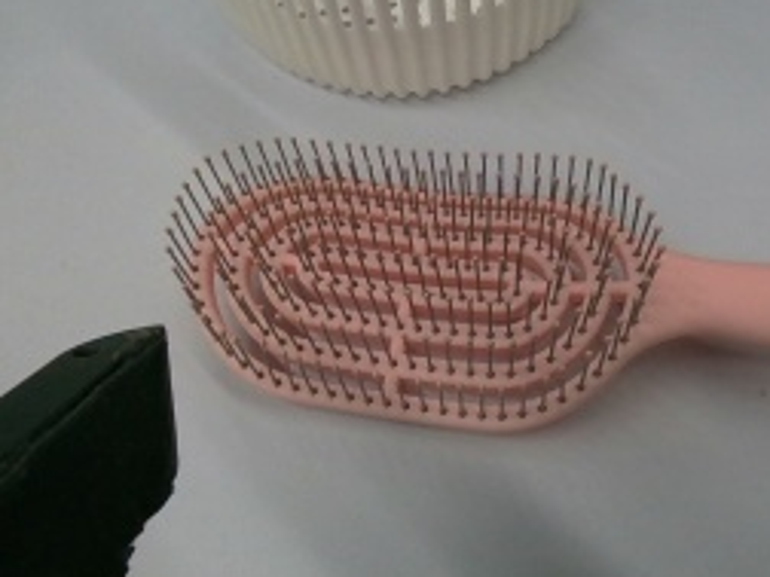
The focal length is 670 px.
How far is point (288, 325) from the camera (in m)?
0.173
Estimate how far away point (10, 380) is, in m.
0.188
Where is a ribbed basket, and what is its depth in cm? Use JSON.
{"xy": [389, 13], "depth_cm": 19.0}
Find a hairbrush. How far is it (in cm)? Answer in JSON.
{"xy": [429, 288], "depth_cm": 17.2}
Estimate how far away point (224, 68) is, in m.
0.243
